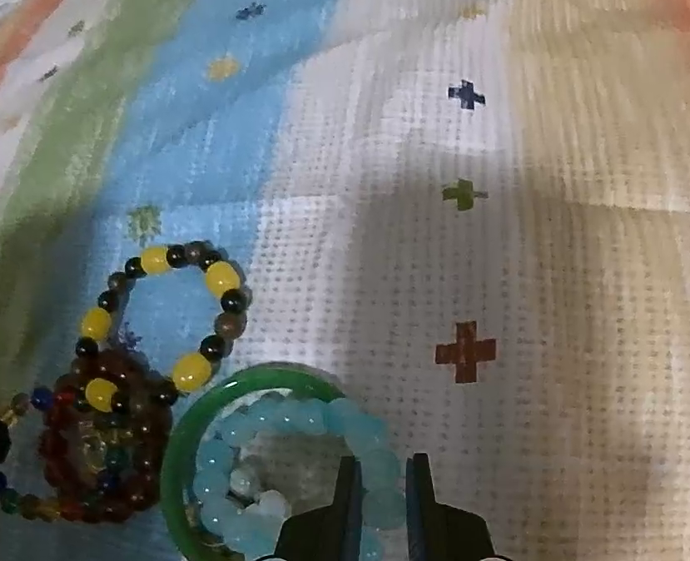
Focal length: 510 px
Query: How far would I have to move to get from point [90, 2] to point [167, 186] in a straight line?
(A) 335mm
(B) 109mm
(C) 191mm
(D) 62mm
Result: (A)
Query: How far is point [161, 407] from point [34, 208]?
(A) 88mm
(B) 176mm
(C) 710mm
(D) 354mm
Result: (B)
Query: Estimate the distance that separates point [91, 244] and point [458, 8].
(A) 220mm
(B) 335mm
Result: (A)
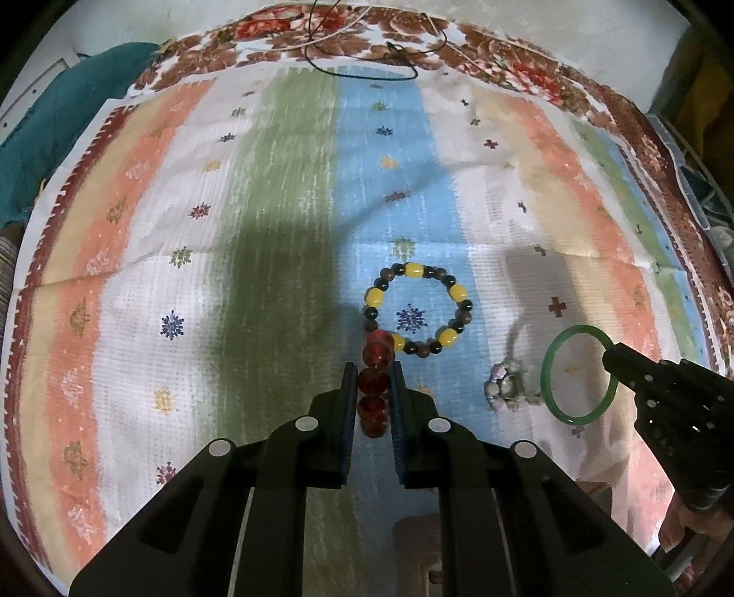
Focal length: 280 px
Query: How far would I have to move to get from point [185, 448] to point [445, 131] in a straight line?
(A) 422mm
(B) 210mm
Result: (A)
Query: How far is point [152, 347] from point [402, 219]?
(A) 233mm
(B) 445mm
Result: (A)
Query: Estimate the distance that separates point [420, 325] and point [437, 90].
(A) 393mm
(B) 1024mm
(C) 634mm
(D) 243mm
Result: (A)
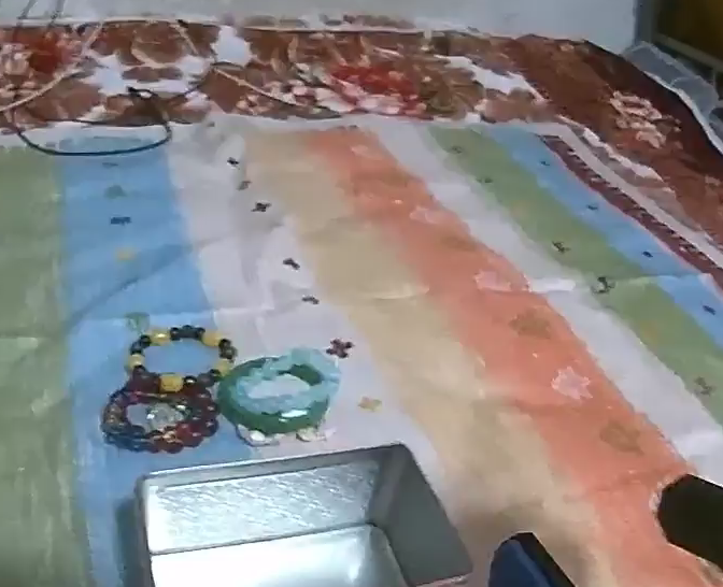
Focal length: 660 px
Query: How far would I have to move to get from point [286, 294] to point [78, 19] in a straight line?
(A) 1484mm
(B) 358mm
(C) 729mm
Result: (C)
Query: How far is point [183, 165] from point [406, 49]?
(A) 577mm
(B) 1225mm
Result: (A)
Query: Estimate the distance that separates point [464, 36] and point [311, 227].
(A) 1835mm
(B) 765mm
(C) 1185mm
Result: (B)
